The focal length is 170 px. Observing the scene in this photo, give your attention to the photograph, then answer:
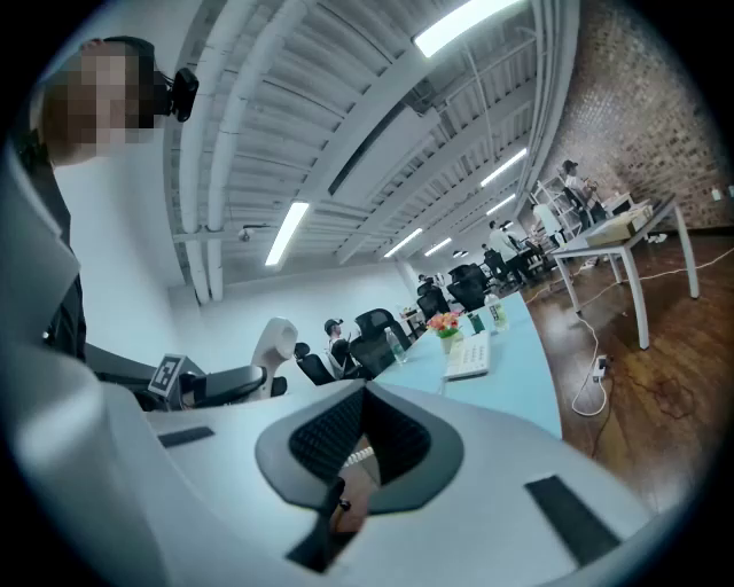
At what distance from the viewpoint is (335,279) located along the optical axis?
3.927 metres

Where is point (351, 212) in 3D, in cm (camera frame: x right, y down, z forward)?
(-29.8, -150.2, 303.6)

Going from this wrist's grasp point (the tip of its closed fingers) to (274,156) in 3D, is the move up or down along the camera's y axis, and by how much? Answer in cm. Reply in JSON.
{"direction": "up", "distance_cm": 157.4}

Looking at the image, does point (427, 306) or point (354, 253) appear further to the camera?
point (354, 253)

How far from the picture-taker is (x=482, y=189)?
12.964ft

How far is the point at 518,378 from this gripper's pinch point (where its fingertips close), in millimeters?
486

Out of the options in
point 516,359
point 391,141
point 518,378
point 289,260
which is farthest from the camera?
point 289,260

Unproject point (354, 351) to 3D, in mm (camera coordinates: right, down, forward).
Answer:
(-76, 350, 1016)

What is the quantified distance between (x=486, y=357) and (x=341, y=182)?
222.1cm

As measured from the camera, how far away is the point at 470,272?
5.008 ft

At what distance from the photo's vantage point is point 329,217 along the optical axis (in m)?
2.910

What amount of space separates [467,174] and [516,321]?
4232 millimetres

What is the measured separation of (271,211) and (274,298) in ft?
4.979

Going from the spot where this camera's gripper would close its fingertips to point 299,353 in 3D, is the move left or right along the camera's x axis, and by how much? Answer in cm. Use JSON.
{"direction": "left", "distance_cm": 73.5}

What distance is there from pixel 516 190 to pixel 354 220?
481.7 cm

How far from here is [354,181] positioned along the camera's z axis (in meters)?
1.935

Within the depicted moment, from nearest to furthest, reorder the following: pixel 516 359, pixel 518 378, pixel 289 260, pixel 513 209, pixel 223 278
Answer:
pixel 518 378, pixel 516 359, pixel 223 278, pixel 289 260, pixel 513 209

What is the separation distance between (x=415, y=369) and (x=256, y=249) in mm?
3195

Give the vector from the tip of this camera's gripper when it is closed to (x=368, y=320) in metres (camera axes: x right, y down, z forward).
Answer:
(0.015, 0.128, 1.043)

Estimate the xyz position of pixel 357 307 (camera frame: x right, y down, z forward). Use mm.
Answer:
(-235, 328, 3931)

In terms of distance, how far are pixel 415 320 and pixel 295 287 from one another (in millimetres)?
2697

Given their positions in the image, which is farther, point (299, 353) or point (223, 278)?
point (223, 278)

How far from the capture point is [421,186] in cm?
259.5

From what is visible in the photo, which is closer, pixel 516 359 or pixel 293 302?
pixel 516 359

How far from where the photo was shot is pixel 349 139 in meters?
1.364

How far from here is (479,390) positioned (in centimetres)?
39.3

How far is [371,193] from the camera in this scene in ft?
7.416
